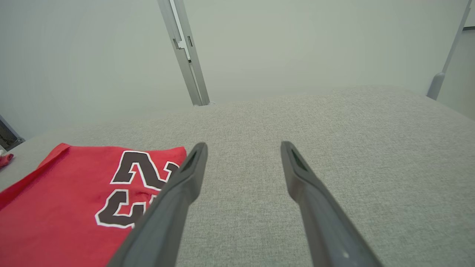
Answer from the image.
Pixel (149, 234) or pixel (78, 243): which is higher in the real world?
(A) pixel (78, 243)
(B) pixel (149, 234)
(B)
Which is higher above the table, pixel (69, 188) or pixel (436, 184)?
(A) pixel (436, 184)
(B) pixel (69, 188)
(B)
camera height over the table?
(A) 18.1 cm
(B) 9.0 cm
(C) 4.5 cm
(A)
